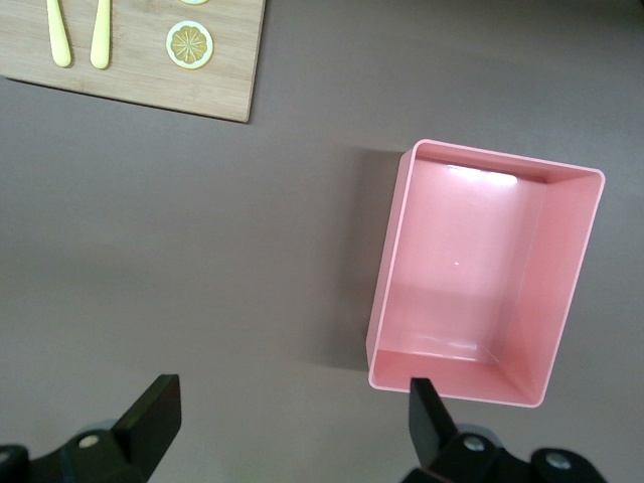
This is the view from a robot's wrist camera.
**Question:** Distance, the surface at [270, 240] to the surface at [299, 232] in millimetres? No need to be exact.
**Answer:** 44

**Question:** Does the surface at [356, 407] sit beyond the 500 mm mark from the camera? Return a boolean.
**Answer:** true

**Question:** Is the surface at [556, 104] out past 900 mm from the camera? Return a boolean.
**Answer:** false

**Question:** what depth is the surface at [480, 430] at
I need it in millimetres. No need to be exact.
**Answer:** 636

**Question:** Estimate the camera's range to the surface at [296, 174]. I need it in millimetres. No need to be exact.
**Answer:** 556

**Question:** From this vantage point, how far off is the surface at [270, 240] in millimetres? No need to be exact.
**Answer:** 572

**Question:** Distance of the surface at [205, 195] relative to the surface at [480, 430] in millimetres? No need to be exact.
**Answer:** 575

